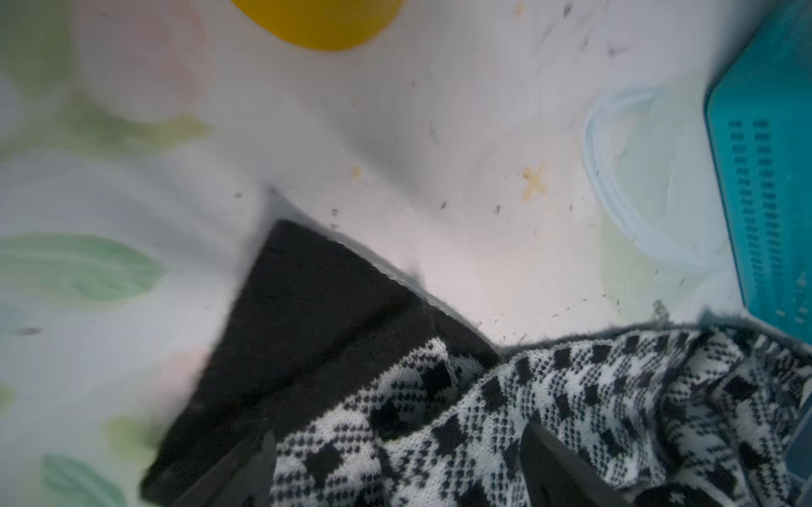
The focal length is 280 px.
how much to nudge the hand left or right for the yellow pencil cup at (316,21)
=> Left 34 mm
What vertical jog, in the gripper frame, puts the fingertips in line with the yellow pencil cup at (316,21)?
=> Up 122 mm
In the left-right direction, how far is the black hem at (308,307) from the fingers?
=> Left 47 mm
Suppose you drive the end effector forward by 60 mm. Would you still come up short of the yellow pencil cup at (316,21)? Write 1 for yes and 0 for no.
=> 1
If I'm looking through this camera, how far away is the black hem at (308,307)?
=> 149 mm
